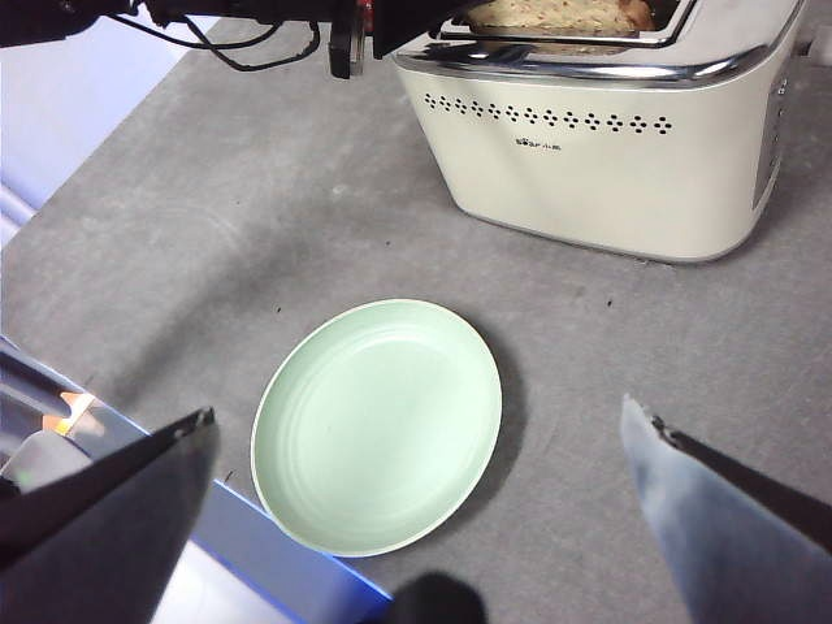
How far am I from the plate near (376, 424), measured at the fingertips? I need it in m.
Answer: 0.322m
